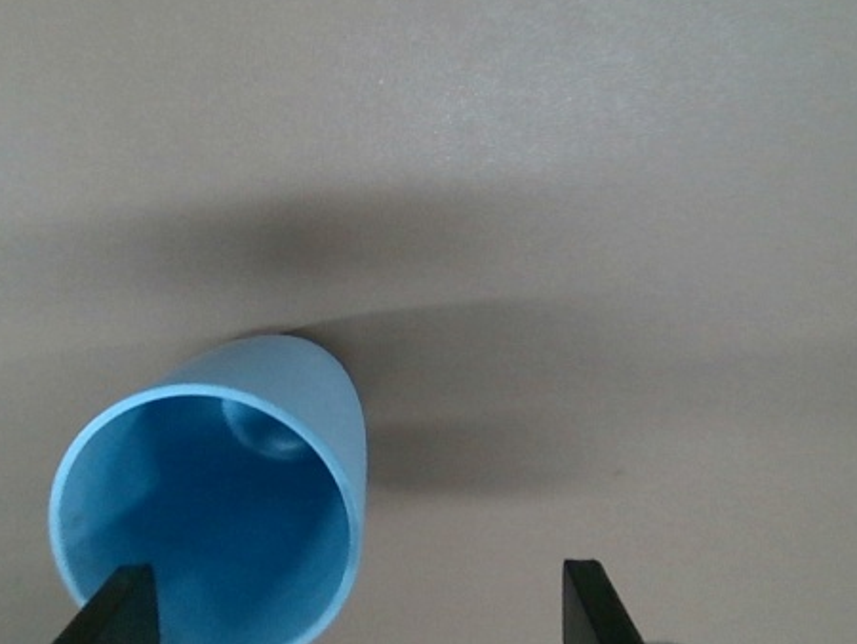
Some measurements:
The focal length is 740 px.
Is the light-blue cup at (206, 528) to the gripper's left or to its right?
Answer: Left
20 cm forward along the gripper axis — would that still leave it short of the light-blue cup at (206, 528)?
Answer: No
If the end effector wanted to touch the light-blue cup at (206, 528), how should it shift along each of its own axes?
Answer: Left 5.6 cm, down 2.3 cm and forward 8.2 cm
